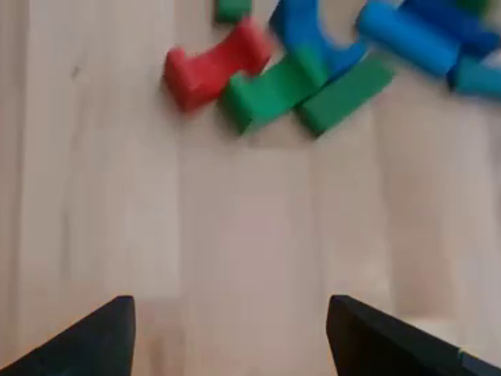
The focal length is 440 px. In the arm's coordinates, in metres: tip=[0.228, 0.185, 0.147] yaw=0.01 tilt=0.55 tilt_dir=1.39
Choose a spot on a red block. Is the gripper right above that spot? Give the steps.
Red block: at (199, 74)
Where the gripper would land: (183, 319)
Error right in the picture ≈ 0.006 m
Error up in the picture ≈ 0.144 m
Picture right, in the arm's axes = (cos(yaw), sin(yaw)) = (cos(0.01), sin(0.01)) = (1.000, 0.010)
Picture up, in the arm's axes = (-sin(yaw), cos(yaw)) = (-0.010, 1.000)
Move = error right × picture right + error up × picture up = 0.006 × (1.000, 0.010) + 0.144 × (-0.010, 1.000) = (0.005, 0.144) m
Target = tip + move = (0.228, 0.185) + (0.005, 0.144) = (0.233, 0.329) m
Length of the move = √(0.005² + 0.144²) = 0.144 m
Lined up (within 0.02 m)? 0.144 ≥ 0.02, so no
